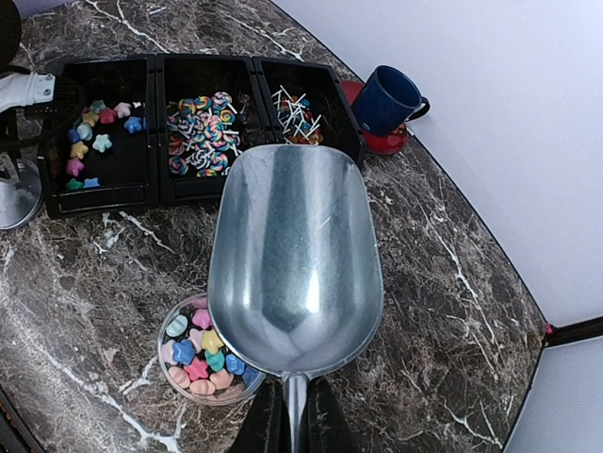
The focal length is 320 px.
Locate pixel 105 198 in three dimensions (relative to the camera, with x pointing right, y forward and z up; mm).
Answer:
(-184, 280, 28)

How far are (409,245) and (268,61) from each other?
1.050 ft

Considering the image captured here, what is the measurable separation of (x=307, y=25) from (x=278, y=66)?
0.299 meters

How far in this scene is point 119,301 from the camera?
28.4cm

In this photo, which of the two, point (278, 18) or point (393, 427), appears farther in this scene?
point (278, 18)

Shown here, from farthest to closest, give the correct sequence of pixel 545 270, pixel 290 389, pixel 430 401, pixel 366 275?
pixel 545 270, pixel 430 401, pixel 366 275, pixel 290 389

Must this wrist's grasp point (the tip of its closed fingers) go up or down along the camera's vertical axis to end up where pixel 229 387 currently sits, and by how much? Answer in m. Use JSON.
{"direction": "down", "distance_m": 0.106}

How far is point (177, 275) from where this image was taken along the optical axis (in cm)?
31.7

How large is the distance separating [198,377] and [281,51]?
522mm

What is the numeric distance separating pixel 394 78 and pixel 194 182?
361mm

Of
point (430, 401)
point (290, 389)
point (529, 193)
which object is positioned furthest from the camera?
point (529, 193)

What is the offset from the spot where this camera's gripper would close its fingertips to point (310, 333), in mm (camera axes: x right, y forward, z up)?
(6, 11, 16)

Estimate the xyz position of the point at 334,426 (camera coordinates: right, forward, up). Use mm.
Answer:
(10, 65, -46)

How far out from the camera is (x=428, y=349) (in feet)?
1.286

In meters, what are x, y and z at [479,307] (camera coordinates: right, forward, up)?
(0.305, 0.457, -0.131)

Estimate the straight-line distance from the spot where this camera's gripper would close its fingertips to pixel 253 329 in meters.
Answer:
0.024

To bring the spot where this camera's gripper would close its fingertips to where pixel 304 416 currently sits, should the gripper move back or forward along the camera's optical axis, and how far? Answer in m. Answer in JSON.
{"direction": "back", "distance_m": 0.023}

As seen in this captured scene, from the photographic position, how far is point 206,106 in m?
0.393

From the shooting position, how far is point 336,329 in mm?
105

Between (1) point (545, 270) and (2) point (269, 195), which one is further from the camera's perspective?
(1) point (545, 270)

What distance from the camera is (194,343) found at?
277 millimetres

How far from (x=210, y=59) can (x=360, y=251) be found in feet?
1.115

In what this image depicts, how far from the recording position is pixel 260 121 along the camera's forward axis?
342 mm

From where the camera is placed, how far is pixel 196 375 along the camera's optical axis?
0.267m

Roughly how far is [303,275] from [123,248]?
0.262 m

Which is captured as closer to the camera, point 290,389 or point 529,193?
point 290,389

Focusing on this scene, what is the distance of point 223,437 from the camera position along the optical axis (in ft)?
0.880
